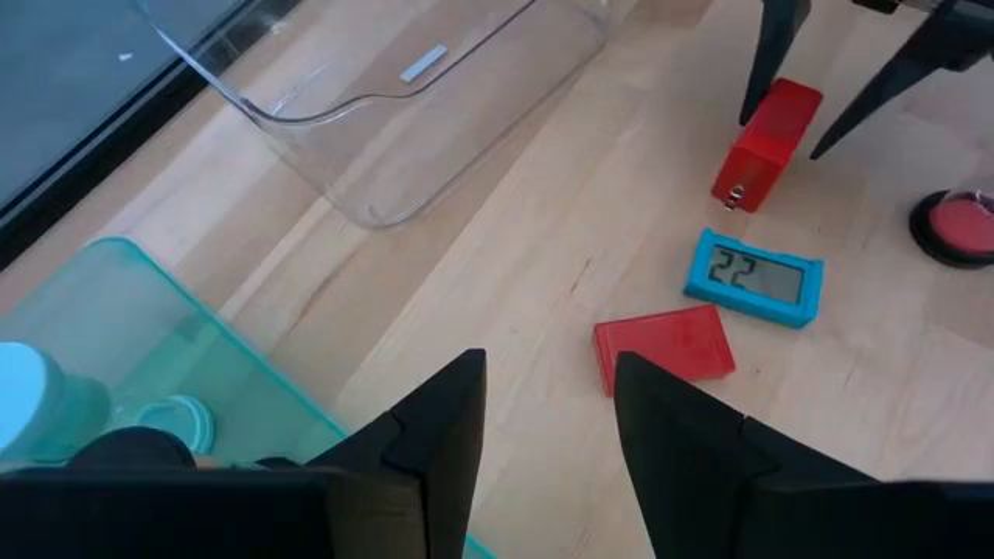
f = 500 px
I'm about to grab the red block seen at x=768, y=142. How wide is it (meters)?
0.026 metres
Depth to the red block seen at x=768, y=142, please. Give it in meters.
0.257 metres
